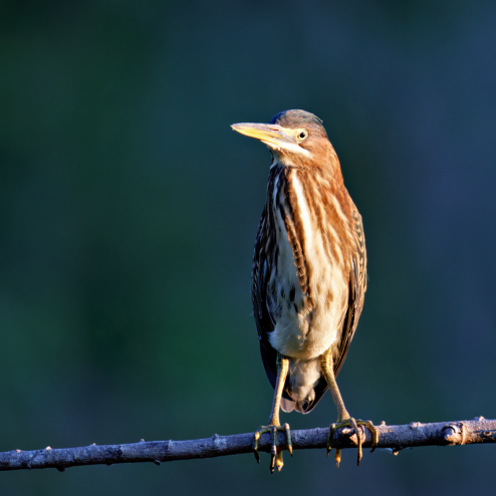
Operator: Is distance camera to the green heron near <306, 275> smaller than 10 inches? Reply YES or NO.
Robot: NO
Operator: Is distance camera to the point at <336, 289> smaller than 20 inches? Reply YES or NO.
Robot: NO
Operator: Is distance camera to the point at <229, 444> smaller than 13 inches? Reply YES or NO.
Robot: NO
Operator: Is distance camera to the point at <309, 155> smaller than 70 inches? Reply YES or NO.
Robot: YES
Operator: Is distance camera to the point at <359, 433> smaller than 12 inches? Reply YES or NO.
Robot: NO
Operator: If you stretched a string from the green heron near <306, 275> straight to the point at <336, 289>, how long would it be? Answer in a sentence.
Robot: The real-world distance between the green heron near <306, 275> and the point at <336, 289> is approximately 3.4 centimeters.
